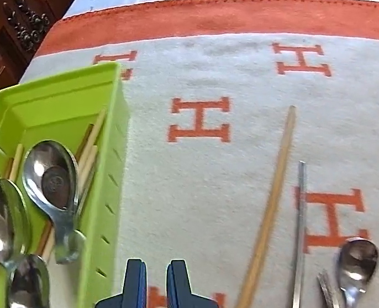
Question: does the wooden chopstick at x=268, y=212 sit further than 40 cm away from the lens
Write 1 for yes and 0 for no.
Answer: 0

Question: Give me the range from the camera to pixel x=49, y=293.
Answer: around 17.9 cm

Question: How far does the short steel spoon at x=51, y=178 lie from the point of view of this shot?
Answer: around 22.5 cm

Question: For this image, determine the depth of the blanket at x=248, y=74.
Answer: around 27.7 cm

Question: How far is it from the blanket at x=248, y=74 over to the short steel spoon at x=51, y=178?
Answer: around 17.7 cm

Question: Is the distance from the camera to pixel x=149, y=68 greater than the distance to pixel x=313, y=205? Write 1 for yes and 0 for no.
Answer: 1

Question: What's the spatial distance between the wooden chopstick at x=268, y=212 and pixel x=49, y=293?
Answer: around 14.3 cm

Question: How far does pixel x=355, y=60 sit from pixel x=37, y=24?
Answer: around 52.7 cm

